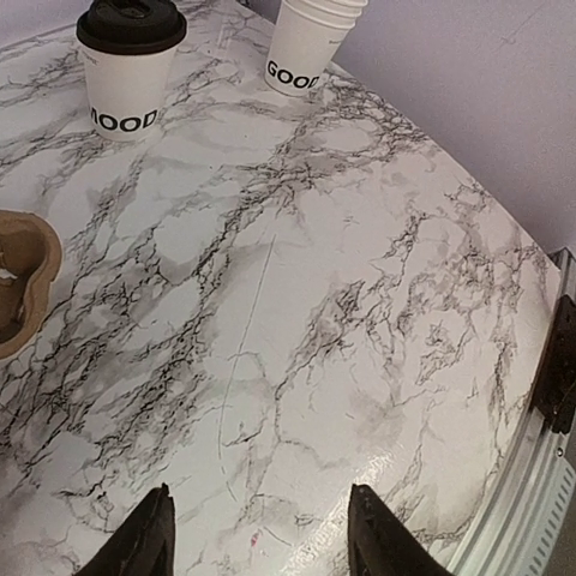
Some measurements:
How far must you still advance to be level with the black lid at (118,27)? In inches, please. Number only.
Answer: 9
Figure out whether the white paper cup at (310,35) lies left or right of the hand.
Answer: right
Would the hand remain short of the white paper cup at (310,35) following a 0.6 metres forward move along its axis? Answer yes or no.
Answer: no
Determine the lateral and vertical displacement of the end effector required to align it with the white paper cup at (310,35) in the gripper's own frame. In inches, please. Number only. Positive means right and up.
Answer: (2, 7)
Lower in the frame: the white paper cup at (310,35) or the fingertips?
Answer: the fingertips
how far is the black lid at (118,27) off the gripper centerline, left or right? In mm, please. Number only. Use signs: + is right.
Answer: -104
